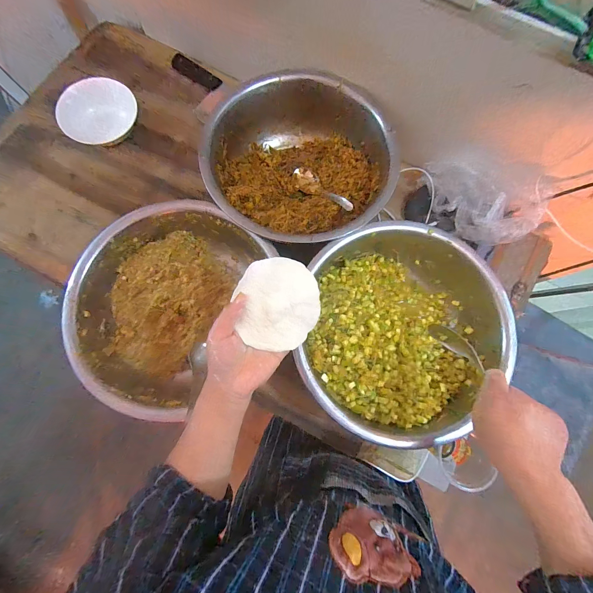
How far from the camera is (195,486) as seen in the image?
300 mm

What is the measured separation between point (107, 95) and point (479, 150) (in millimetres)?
752

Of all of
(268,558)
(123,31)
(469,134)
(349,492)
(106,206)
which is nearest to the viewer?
(268,558)

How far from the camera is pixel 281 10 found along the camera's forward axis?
72.2 cm

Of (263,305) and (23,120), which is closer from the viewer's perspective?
(263,305)

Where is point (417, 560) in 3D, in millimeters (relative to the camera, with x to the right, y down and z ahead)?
(108, 235, 250)

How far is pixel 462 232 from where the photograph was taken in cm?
56.9

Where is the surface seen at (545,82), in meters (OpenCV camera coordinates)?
(0.355, -0.305, 0.400)

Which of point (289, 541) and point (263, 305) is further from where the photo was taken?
point (263, 305)

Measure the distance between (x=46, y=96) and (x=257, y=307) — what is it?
0.742 m

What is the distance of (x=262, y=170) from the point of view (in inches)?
22.63

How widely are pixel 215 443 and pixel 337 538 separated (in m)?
0.150

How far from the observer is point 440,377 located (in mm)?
497

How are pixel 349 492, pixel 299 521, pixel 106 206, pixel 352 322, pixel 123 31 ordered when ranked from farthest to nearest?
pixel 123 31 → pixel 106 206 → pixel 352 322 → pixel 349 492 → pixel 299 521

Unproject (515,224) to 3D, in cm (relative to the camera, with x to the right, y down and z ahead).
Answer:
(39.1, -12.8, 50.3)

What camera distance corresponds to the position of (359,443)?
0.524 metres

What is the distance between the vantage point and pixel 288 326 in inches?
13.13

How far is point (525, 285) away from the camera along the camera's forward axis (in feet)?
1.906

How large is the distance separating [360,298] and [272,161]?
1.147 feet

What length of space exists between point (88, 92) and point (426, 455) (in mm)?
995

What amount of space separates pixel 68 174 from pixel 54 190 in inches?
1.76

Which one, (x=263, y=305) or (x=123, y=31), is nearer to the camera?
(x=263, y=305)

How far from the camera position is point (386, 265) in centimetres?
54.5
